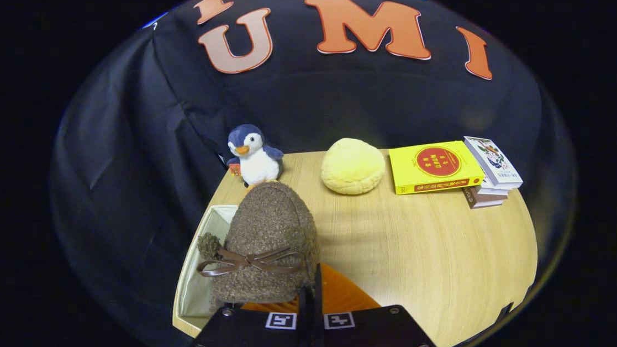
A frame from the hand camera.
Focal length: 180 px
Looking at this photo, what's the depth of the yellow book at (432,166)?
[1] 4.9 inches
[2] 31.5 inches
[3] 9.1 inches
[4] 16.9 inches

[4] 16.9 inches

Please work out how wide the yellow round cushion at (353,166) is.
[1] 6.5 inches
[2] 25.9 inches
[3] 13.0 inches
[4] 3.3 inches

[1] 6.5 inches

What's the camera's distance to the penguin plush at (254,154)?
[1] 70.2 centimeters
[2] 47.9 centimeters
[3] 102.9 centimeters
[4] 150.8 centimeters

[2] 47.9 centimeters

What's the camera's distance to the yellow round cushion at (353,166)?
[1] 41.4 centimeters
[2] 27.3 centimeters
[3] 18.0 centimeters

[1] 41.4 centimeters

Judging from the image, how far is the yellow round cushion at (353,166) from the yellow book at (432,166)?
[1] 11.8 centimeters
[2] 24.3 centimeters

[2] 24.3 centimeters

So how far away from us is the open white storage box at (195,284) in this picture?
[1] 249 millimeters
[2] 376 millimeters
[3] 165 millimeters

[1] 249 millimeters

